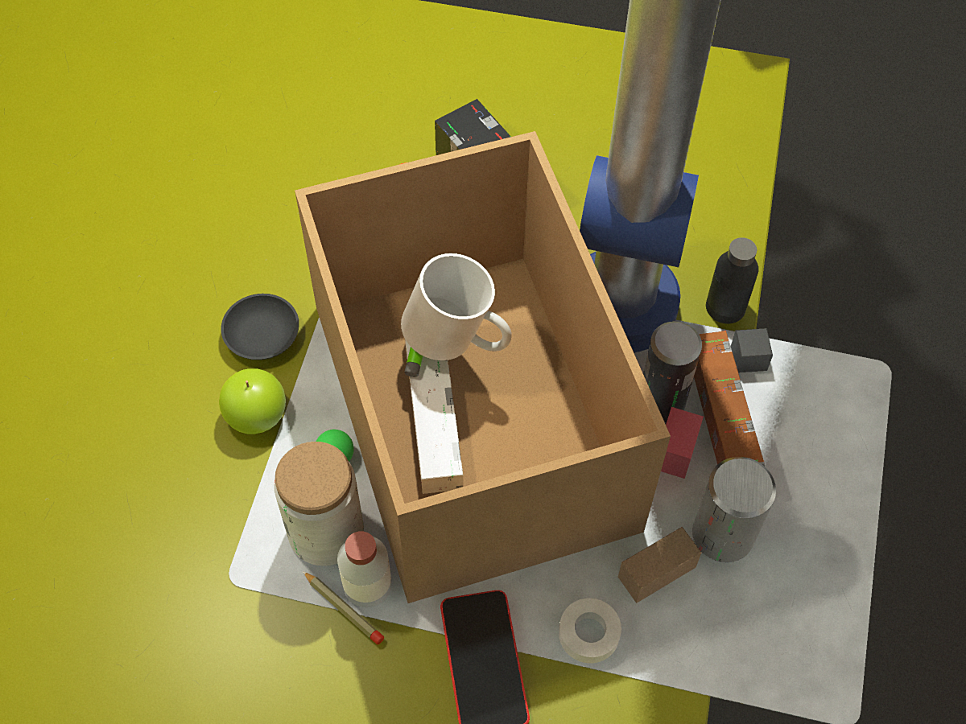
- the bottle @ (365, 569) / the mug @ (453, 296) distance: 1 ft
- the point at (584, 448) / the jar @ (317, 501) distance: 1 ft
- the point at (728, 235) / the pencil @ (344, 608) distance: 2 ft
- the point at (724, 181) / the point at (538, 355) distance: 1 ft
